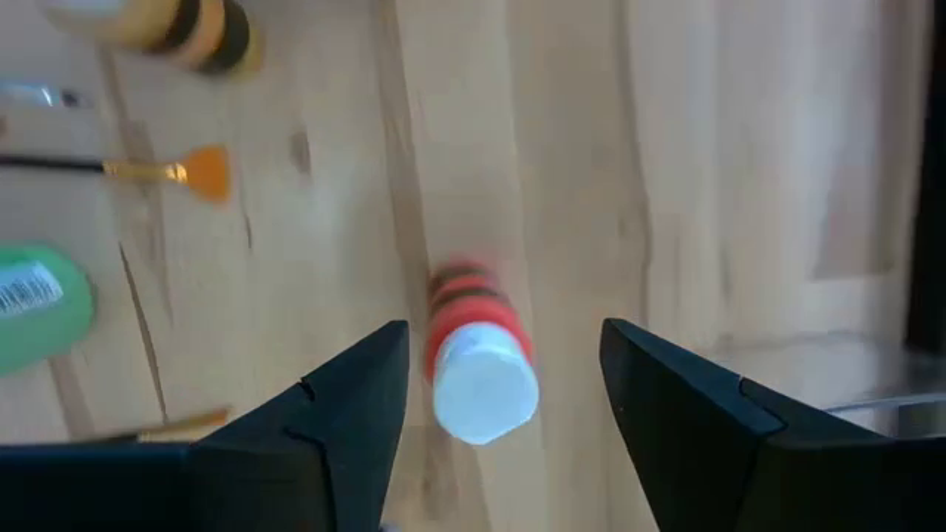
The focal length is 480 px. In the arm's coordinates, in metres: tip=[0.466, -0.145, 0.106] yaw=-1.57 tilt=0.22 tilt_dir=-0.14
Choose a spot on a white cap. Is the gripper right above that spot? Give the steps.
White cap: at (476, 352)
Going straight down, the gripper lands at: (505, 312)
Offset right in the image ≈ -0.009 m
Offset up in the image ≈ -0.004 m
Image right, in the arm's axes = (cos(yaw), sin(yaw)) = (cos(-1.57), sin(-1.57)) = (0.001, -1.000)
Image up, in the arm's axes = (-sin(yaw), cos(yaw)) = (1.000, 0.001)
Move = offset right × image right + offset up × image up = -0.009 × (0.001, -1.000) + (-0.004) × (1.000, 0.001) = (-0.004, 0.009) m
Goal = tip + move = (0.466, -0.145) + (-0.004, 0.009) = (0.462, -0.136) m
Length of the move = √((-0.004)² + 0.009²) = 0.010 m
Lined up (within 0.02 m)? 0.010 < 0.02, so yes
